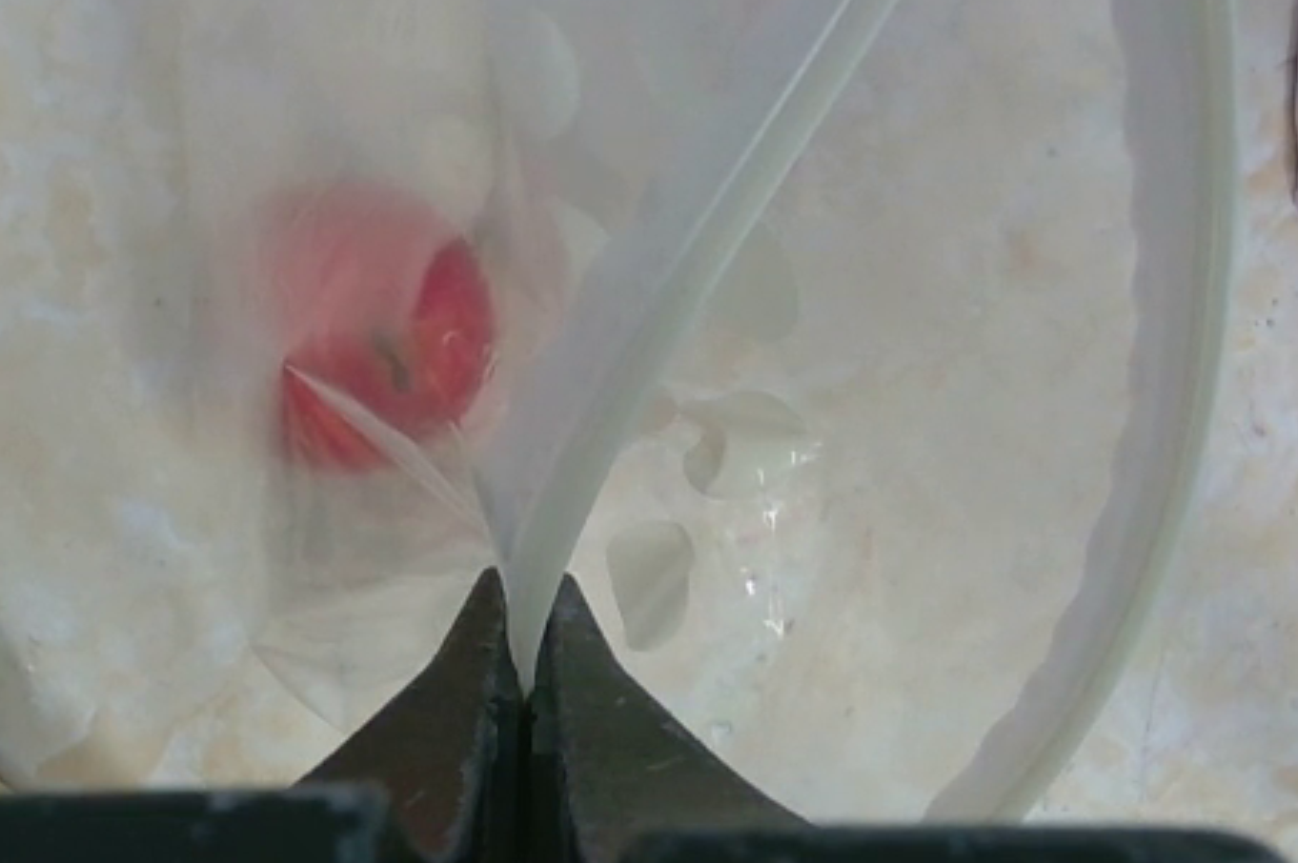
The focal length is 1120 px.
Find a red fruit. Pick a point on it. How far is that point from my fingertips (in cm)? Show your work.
Where the fingertips would meet: pixel (533, 603), depth ≈ 14.9 cm
Red fruit: pixel (381, 287), depth ≈ 34.9 cm
Forward = object depth − fingertip depth = 34.9 − 14.9 = 20.0 cm
Right of the fingertips ≈ -4.6 cm
Down from the fingertips ≈ -7.3 cm
Straight-line distance = √(forward² + right² + down²) = √(20.0² + (-4.6)² + (-7.3)²) = 21.8 cm
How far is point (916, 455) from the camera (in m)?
0.391
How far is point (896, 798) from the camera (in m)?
0.399
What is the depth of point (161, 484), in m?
0.348
